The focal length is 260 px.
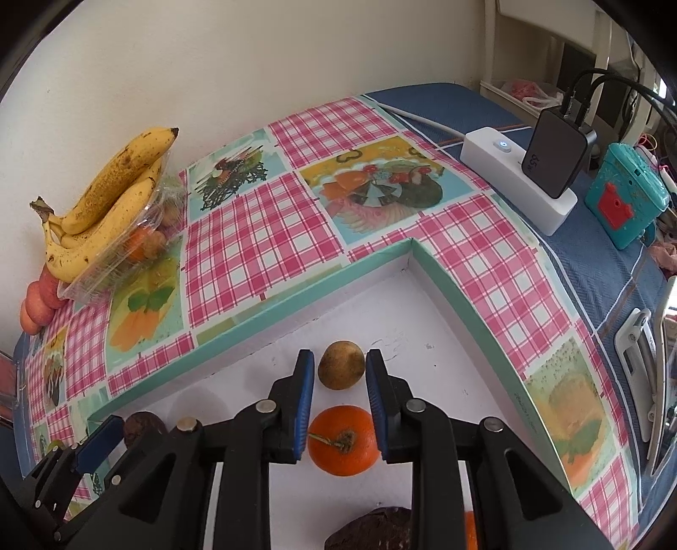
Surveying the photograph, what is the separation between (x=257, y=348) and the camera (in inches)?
5.94

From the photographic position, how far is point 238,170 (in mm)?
251

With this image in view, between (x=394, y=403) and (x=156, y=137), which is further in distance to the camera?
(x=156, y=137)

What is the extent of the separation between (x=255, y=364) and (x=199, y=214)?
17.5 centimetres

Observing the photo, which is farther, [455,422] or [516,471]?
[455,422]

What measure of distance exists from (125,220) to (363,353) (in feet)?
0.759

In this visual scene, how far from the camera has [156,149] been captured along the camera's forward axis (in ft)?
0.546

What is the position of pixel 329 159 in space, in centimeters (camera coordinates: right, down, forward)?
(-0.7, -12.7, 22.9)

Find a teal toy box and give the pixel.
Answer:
(626, 203)

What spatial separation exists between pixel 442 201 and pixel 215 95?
29.3cm

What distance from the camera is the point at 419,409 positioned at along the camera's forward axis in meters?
0.072

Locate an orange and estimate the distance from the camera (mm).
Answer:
[343,440], 97 mm

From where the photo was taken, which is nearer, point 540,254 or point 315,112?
point 540,254

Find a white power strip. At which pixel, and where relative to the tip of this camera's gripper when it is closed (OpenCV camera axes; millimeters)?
(521, 178), offset (145, -126, 26)

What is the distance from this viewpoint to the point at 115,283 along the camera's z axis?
0.212m

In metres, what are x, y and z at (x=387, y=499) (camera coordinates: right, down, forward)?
(0.027, 0.112, 0.104)

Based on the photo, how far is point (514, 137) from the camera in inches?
8.60

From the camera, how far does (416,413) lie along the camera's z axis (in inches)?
2.77

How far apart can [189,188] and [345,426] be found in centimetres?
30.0

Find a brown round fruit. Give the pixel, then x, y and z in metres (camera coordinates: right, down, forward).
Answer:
(341, 370), at (0.002, 0.038, 0.121)

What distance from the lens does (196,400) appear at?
0.144m
